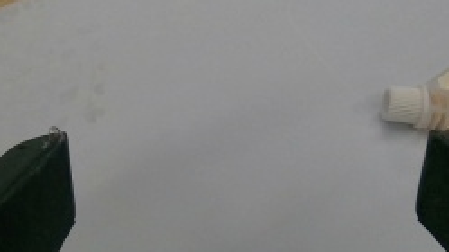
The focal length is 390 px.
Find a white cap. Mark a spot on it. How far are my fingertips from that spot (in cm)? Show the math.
Where the fingertips would meet: pixel (235, 151), depth: about 11.4 cm
White cap: pixel (408, 99), depth: about 18.2 cm
Forward = object depth - fingertip depth = 18.2 - 11.4 = 6.8 cm
Right of the fingertips: about 8.7 cm
Down from the fingertips: about -2.0 cm
Distance = sqrt(forward^2 + right^2 + down^2) = sqrt(6.8^2 + 8.7^2 + (-2.0)^2) = 11.2 cm
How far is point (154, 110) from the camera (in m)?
0.232
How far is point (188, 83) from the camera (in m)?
0.241
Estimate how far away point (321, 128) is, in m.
0.202
